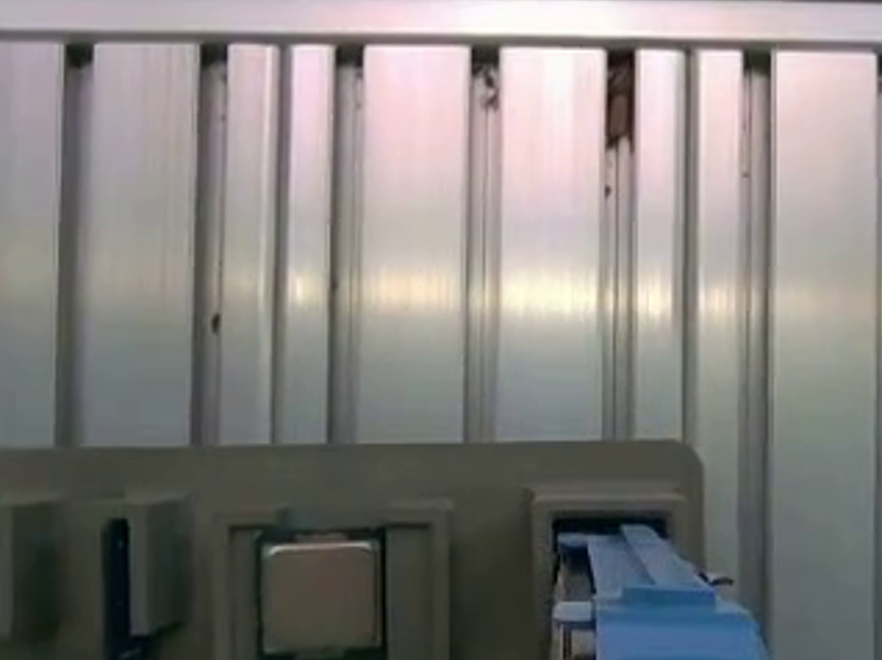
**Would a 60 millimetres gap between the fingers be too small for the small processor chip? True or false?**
false

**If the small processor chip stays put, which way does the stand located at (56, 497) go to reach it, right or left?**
right

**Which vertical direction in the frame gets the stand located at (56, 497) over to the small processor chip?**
down

